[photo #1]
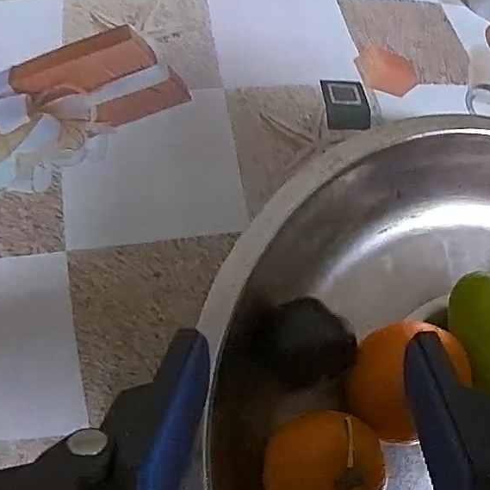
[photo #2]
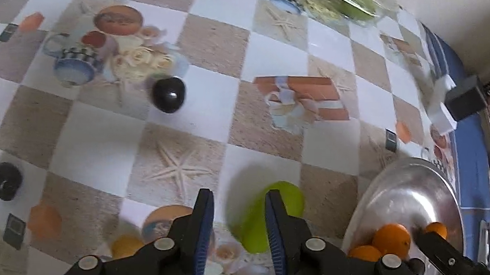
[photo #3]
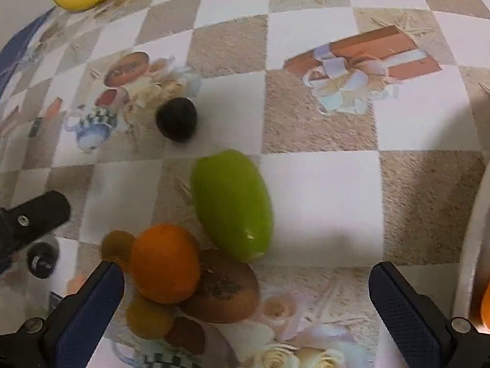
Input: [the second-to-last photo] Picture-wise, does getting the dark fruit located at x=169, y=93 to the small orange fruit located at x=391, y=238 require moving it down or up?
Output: down
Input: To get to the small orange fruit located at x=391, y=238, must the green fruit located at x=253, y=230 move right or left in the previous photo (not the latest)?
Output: right
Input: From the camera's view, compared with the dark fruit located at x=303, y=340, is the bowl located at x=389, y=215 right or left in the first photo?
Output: right
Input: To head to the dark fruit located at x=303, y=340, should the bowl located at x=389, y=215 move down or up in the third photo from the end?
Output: down
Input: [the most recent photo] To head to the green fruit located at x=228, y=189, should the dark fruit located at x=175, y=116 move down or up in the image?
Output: down
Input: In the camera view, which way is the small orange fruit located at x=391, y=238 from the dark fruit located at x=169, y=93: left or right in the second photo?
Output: right
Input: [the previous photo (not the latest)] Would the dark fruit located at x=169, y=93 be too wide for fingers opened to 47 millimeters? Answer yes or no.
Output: no
